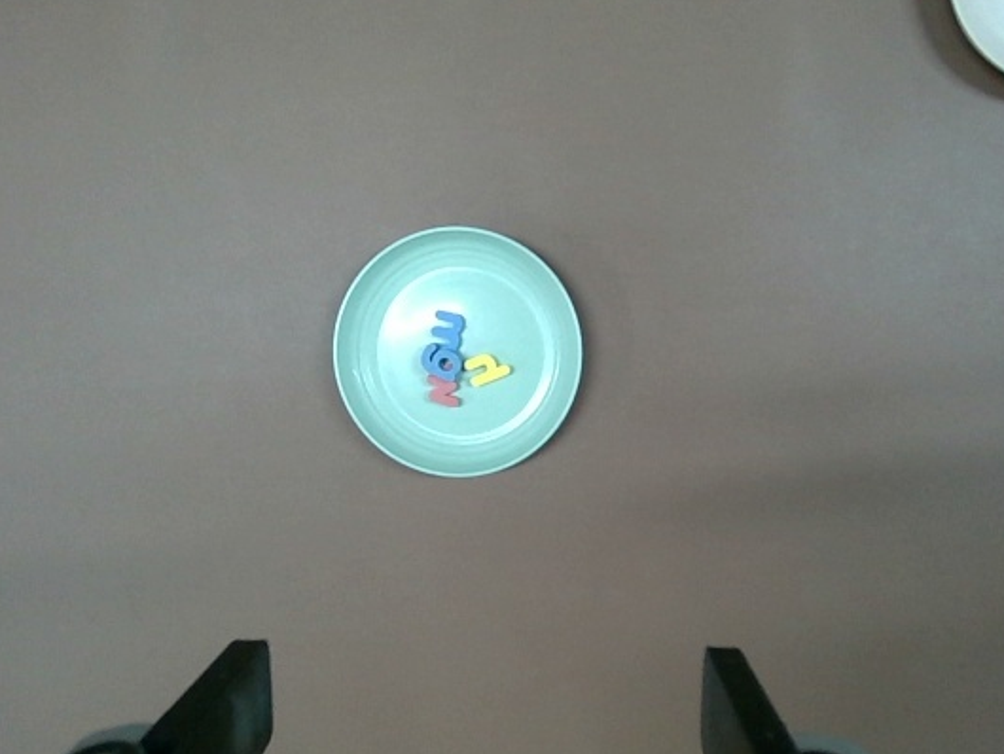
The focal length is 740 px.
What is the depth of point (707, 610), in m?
0.626
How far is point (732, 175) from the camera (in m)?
0.588
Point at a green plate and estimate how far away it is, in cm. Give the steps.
Position in the image: (514, 321)
Edge pixels: (457, 228), (457, 476)
Apparent size = 476 - 228 = 248 px
Physical size ~ 19.8 cm
Depth = focal length * physical size / apparent size = 740 * 19.8 / 248 = 59.1 cm
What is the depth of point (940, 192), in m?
0.585
